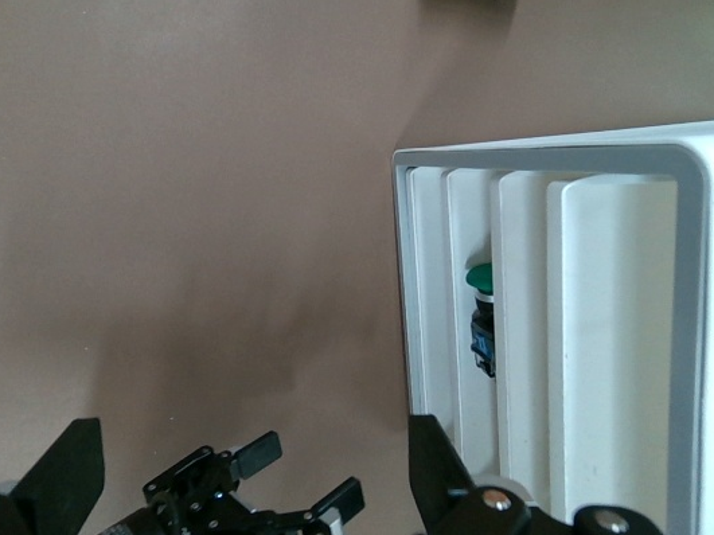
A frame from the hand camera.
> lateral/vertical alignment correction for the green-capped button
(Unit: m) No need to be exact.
0.14 metres right, 0.01 metres up
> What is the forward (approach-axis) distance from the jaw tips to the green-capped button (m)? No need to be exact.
0.18 metres
